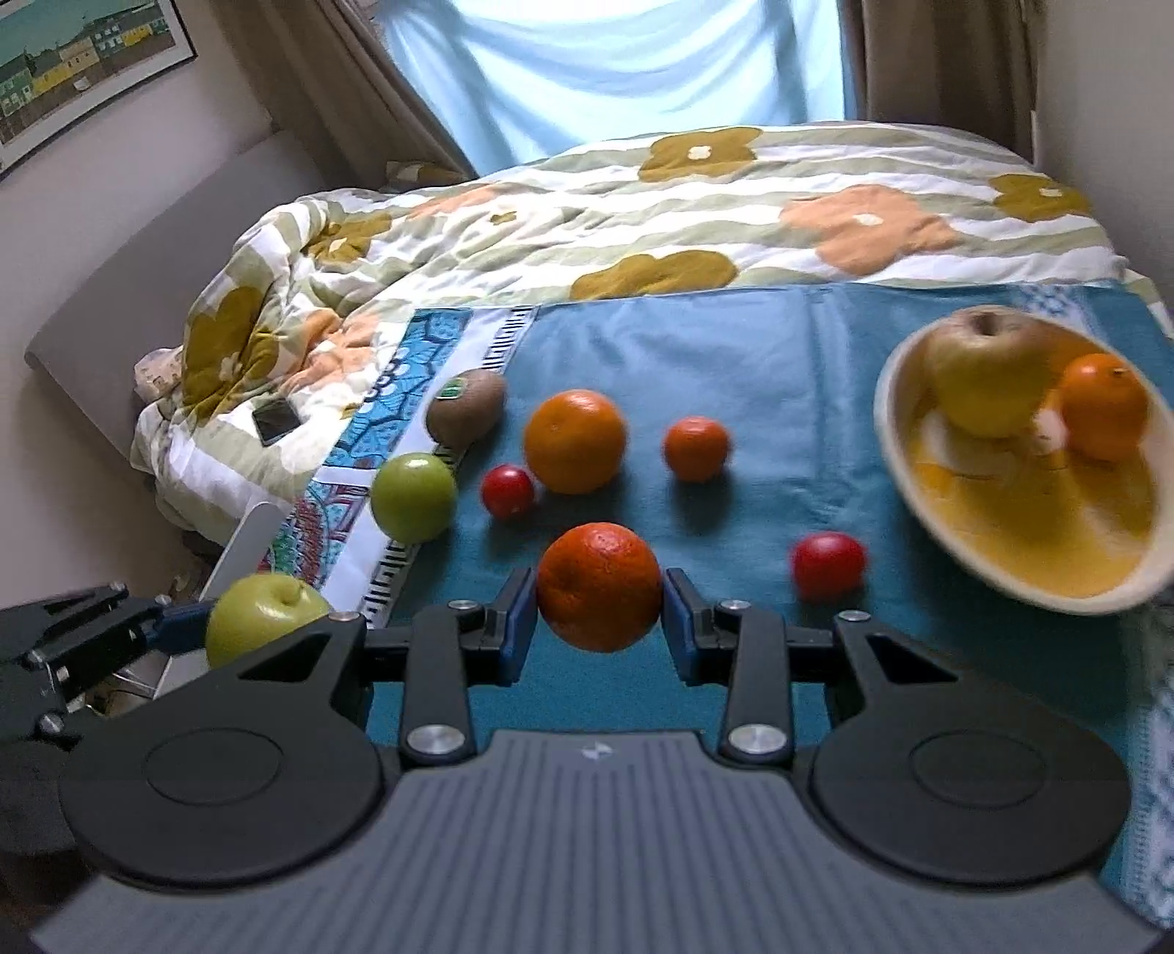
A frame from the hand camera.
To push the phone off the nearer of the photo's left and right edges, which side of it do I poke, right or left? Right.
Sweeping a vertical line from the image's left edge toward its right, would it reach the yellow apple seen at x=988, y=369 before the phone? No.
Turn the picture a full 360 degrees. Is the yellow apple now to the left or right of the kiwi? Right.
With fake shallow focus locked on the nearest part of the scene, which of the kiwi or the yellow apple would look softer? The kiwi.
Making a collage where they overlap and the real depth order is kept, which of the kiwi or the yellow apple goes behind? The kiwi.
